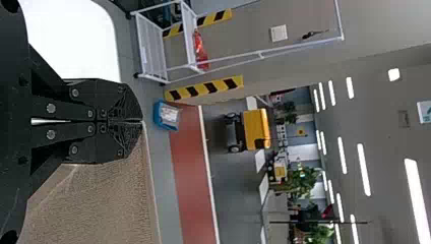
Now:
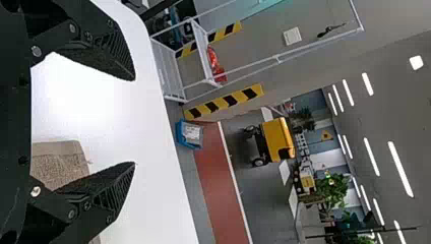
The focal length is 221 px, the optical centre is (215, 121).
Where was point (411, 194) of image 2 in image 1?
[368, 193]
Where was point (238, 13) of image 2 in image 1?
[230, 1]
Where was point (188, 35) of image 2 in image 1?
[178, 14]
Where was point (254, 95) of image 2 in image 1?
[234, 85]
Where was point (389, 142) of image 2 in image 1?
[359, 144]
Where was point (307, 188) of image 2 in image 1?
[279, 177]
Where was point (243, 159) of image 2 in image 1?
[220, 143]
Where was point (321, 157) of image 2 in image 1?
[298, 149]
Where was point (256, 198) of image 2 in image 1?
[227, 183]
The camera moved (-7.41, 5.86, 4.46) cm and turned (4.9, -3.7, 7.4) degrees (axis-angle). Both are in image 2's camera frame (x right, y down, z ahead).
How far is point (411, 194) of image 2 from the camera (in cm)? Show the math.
Match in image 1: (368, 193)
Lens distortion: small
With the camera's turn undone = (368, 193) rotated by (-4.9, 3.7, -7.4) degrees = (405, 196)
Parallax in x = 405 - 411 = -6 px, too small to triangulate
Depth ≈ 475.5 cm
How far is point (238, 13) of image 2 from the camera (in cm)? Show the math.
Match in image 1: (230, 1)
Lens distortion: small
With the camera's turn undone = (230, 1) rotated by (-4.9, 3.7, -7.4) degrees = (230, 22)
Parallax in y = 22 - 13 = 9 px, too small to triangulate
Depth ≈ 201.7 cm
